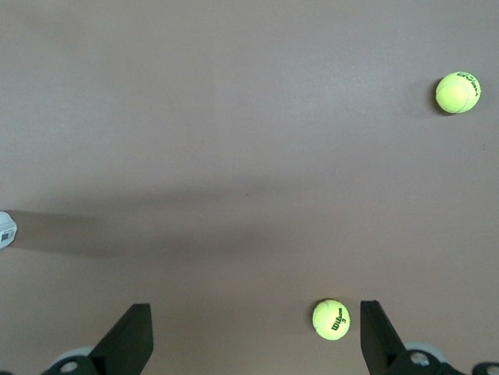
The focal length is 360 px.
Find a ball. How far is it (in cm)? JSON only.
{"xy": [458, 91], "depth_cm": 56.4}
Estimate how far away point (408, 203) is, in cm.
64.9
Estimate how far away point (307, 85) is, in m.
0.63
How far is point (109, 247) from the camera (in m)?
0.69
